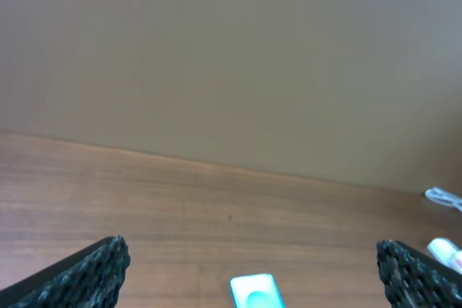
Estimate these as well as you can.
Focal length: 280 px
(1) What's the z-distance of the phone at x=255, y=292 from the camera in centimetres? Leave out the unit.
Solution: 39.4
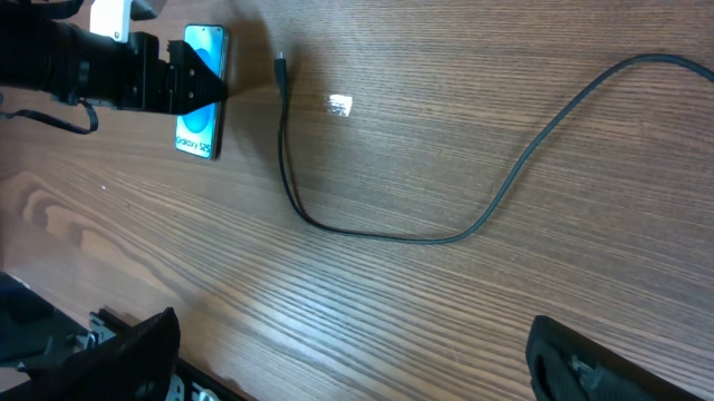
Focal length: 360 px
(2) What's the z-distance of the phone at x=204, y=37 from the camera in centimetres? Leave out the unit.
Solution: 39.1
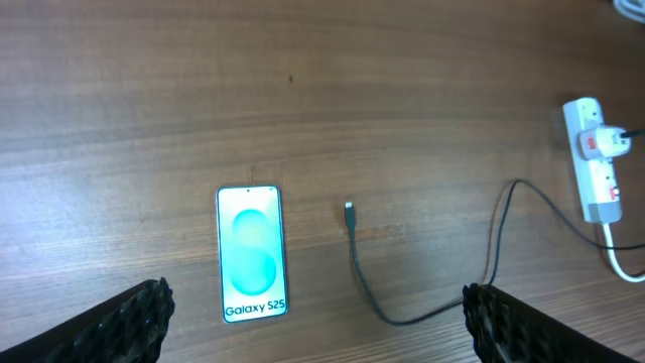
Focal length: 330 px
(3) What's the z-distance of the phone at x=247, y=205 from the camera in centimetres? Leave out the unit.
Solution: 36.5
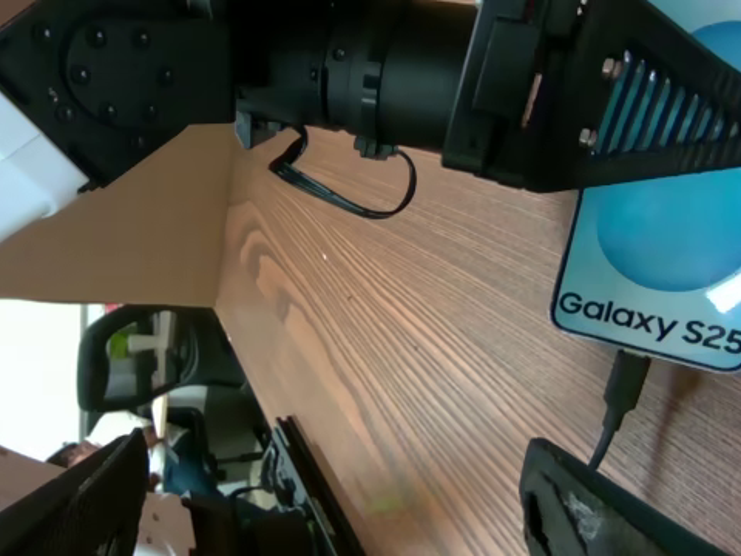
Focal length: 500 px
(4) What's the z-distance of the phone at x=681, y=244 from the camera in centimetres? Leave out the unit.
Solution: 19.2
